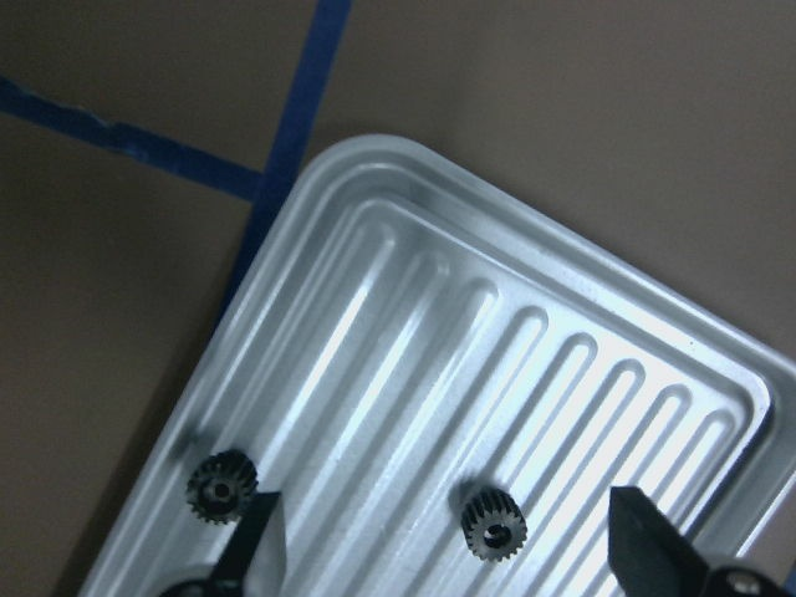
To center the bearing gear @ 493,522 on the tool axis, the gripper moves 20 millimetres right and 23 millimetres down.
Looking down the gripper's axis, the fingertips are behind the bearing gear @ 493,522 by 35 millimetres.
